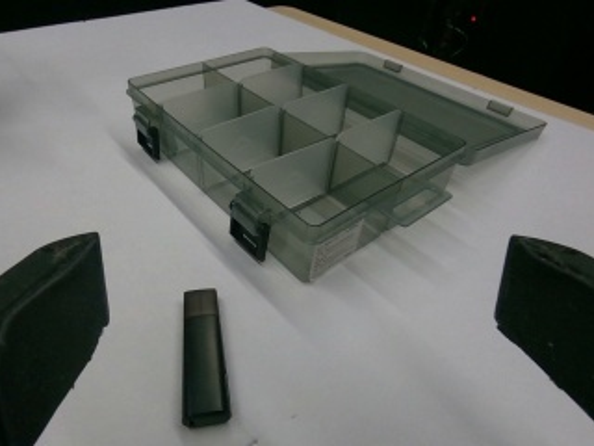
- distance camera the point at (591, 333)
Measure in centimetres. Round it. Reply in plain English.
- The point at (591, 333) has a depth from the camera of 7 centimeters.
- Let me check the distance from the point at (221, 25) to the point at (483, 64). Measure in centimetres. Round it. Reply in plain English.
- The Euclidean distance from the point at (221, 25) to the point at (483, 64) measures 152 centimeters.
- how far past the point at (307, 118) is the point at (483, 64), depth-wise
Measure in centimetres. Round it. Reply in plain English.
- With the point at (307, 118) set to zero depth, the point at (483, 64) sits at 143 centimeters.
